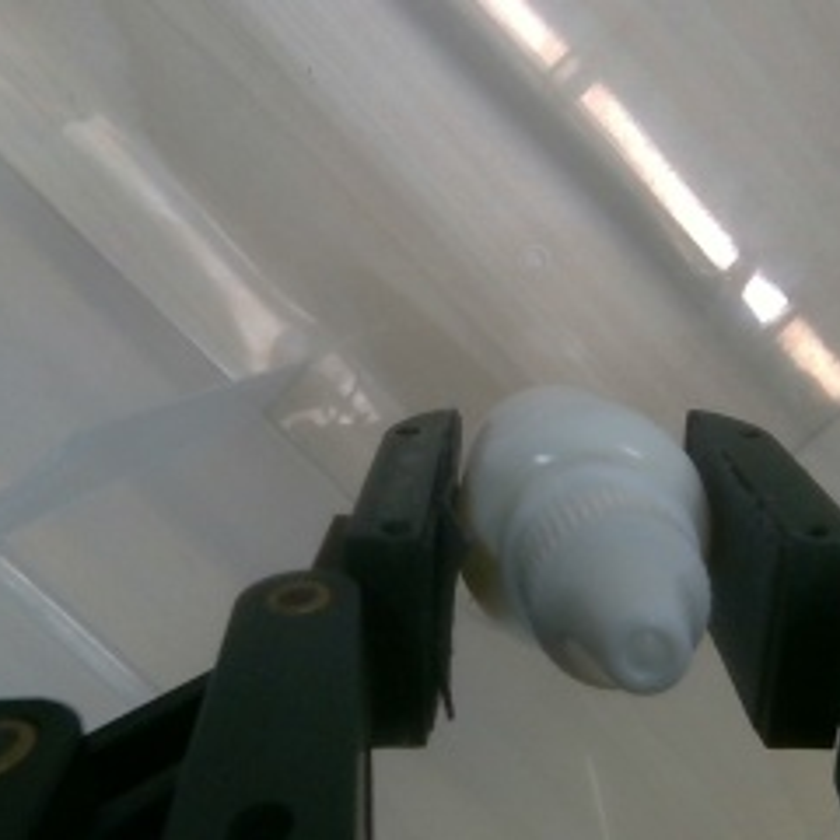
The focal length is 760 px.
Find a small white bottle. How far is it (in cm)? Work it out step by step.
Position in the image: (586, 498)
Edges: (477, 540), (701, 540)
Size in pixels = 701 - 477 = 224 px
True size ≈ 2.5 cm
Depth = focal length · true size / size in pixels = 760 · 2.5 / 224 = 8.5 cm
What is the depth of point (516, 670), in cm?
19.0
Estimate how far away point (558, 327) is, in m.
0.17
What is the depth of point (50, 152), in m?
0.17
